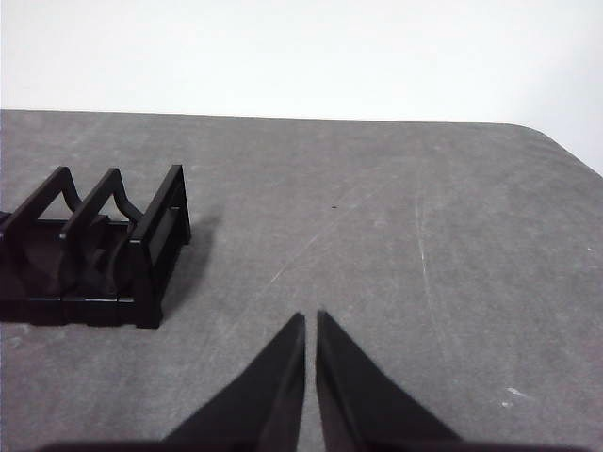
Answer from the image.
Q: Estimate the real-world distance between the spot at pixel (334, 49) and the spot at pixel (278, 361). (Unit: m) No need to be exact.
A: 0.65 m.
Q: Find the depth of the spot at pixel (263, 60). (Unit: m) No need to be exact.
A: 0.67 m.
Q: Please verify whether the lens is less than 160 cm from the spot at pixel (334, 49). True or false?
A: True.
